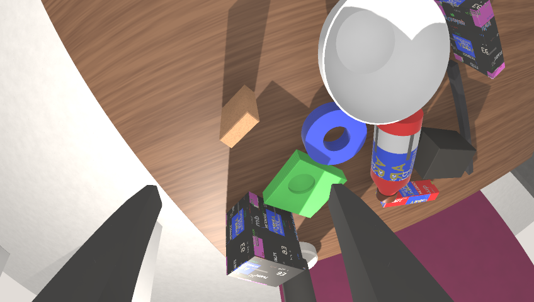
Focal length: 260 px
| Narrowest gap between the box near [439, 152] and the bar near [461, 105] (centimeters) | 0.7 |
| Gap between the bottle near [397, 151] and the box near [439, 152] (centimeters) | 1.1 |
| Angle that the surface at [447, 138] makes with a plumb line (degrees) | 0 |
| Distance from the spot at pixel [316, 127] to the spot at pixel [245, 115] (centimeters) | 9.1 |
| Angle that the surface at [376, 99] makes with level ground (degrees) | 56 |
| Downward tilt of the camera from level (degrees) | 53 |
